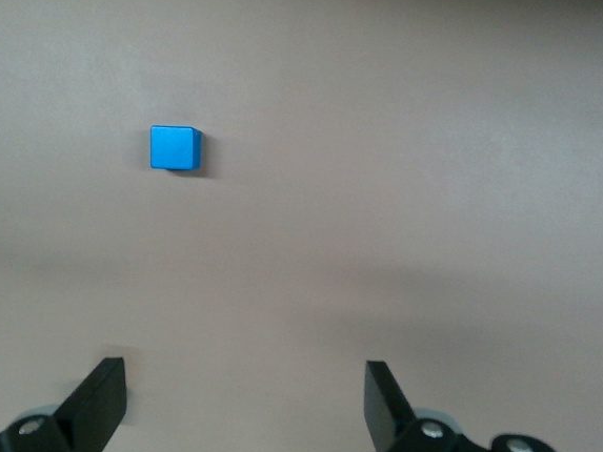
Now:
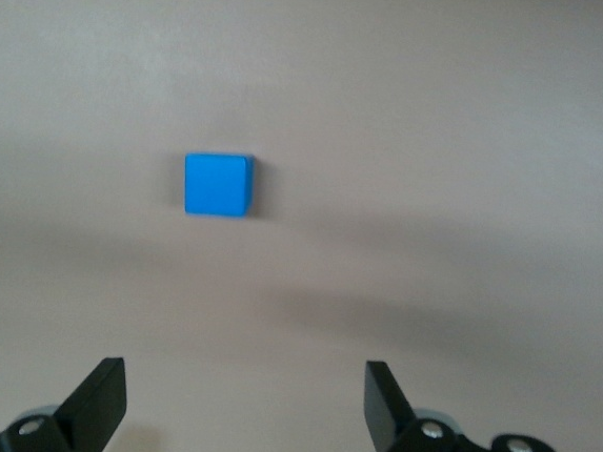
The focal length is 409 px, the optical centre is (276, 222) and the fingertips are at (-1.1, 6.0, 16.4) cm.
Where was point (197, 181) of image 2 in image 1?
[160, 143]
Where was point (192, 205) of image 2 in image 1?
[155, 161]
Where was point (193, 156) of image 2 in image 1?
[156, 126]
